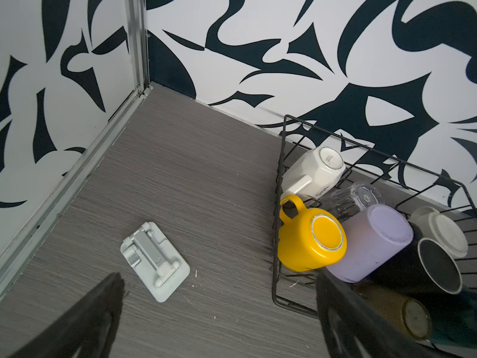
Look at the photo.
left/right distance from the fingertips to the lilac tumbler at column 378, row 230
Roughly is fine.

Looks like 9 inches to the right.

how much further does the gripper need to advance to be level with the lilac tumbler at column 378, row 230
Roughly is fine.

About 6 inches, forward only.

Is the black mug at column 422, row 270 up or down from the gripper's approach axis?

In the end effector's frame, pointing straight at the black mug at column 422, row 270 requires the gripper to move down.

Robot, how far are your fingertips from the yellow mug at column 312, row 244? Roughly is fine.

Estimated at 10 inches.

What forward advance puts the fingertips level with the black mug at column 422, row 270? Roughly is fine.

That'd be 6 inches.

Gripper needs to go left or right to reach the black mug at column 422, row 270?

The black mug at column 422, row 270? right.

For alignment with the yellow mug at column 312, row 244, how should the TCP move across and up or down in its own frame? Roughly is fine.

Move the gripper 6 inches to the right and 5 inches down.

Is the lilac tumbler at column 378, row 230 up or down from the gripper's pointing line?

You'd move down.

